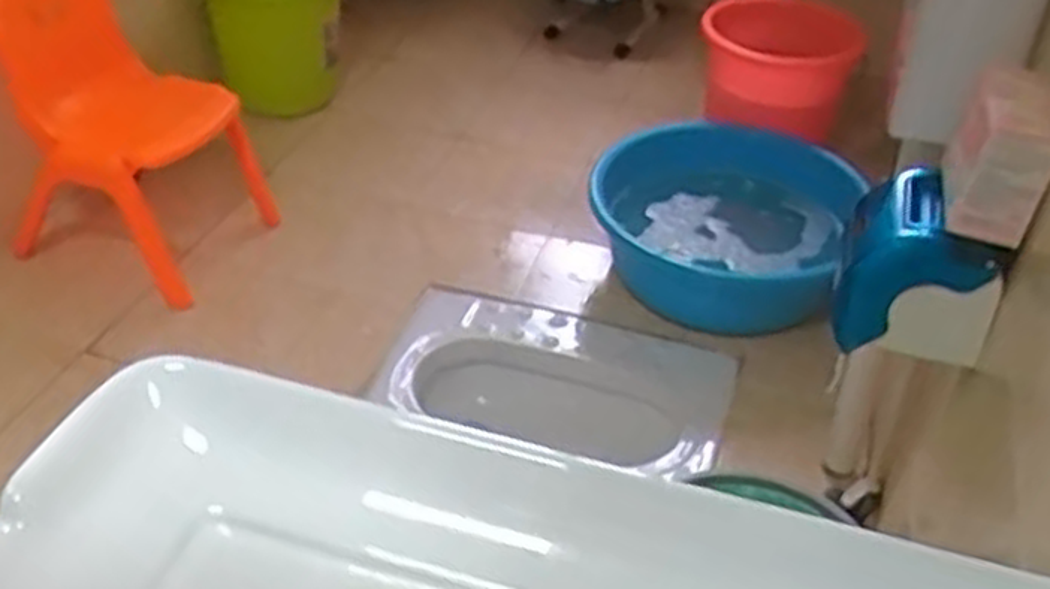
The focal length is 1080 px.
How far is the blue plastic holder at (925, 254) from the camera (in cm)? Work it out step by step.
Endpoints: (834, 338), (1008, 251)
Real span: about 18.5 cm
Span in pixels = sqrt((1008 - 834)^2 + (338 - 251)^2) = 195 px
Depth = focal length * real span / span in pixels = 1080 * 18.5 / 195 = 102.5 cm
